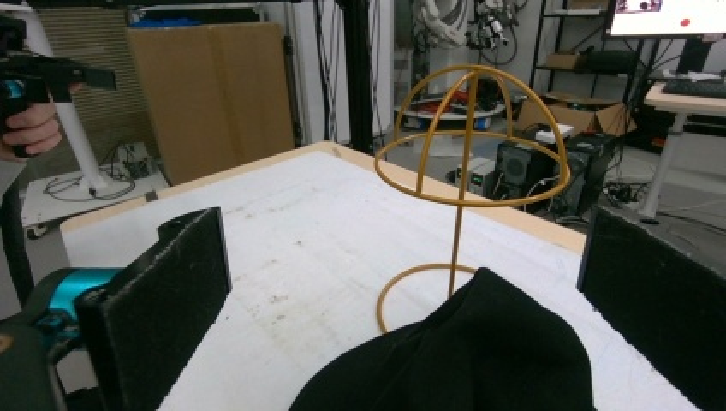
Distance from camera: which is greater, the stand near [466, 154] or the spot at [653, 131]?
spot at [653, 131]
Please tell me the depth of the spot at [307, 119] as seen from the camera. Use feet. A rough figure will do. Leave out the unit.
7
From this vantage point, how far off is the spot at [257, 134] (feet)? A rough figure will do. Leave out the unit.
7
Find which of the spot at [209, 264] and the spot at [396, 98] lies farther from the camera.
spot at [396, 98]
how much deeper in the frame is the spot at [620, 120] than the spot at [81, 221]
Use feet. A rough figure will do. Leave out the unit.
6
